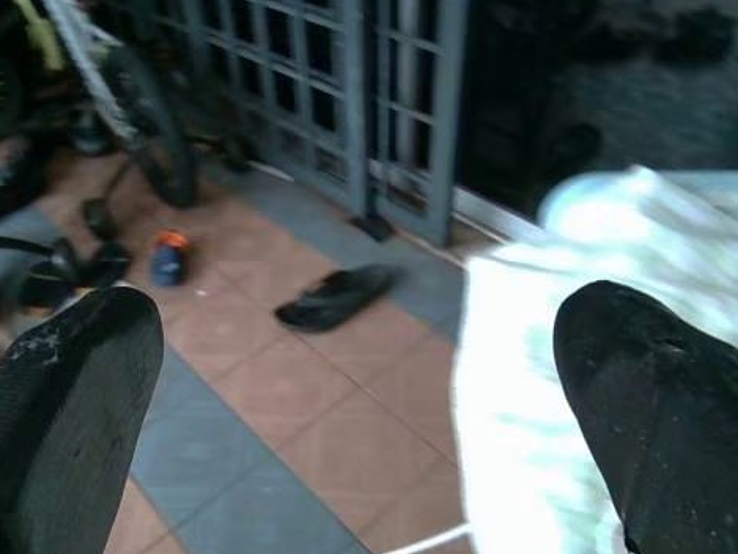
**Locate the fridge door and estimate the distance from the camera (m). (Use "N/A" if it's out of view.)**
N/A

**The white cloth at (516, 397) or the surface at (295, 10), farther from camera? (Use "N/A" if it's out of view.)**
The surface at (295, 10)

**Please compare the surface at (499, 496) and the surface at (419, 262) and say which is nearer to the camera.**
The surface at (499, 496)

